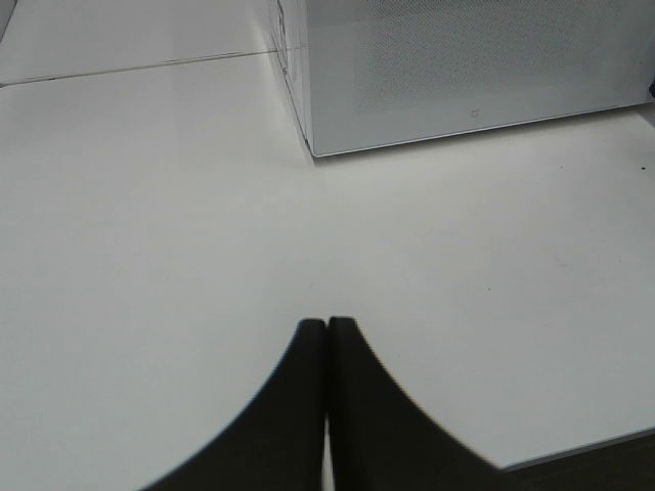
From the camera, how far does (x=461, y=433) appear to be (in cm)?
34.8

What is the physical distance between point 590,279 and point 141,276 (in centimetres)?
38.7

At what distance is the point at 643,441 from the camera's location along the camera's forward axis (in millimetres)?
343

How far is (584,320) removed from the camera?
1.324 feet

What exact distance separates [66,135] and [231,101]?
196 millimetres

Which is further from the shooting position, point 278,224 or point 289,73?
point 289,73

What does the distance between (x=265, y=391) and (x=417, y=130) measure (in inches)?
18.77

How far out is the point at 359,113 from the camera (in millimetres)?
495

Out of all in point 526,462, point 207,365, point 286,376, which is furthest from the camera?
point 207,365

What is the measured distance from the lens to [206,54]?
0.715m

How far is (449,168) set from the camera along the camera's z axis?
532mm

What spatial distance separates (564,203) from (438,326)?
0.194 meters

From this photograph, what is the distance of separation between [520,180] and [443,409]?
261mm

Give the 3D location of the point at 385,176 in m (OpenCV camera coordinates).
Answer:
(0.063, -0.049, 0.528)

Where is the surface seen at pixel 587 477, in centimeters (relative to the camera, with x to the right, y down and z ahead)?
(17.0, 16.4, 32.9)

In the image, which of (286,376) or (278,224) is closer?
(286,376)

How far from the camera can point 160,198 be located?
518mm

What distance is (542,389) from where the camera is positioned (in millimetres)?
367

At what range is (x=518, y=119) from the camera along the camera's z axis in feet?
1.805

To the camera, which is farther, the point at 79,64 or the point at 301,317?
the point at 79,64

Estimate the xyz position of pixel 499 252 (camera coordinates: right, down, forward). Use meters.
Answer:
(0.156, 0.026, 0.454)

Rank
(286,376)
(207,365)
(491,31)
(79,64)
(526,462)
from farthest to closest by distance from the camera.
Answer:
(79,64) → (491,31) → (207,365) → (526,462) → (286,376)

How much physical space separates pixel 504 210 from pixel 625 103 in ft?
0.709
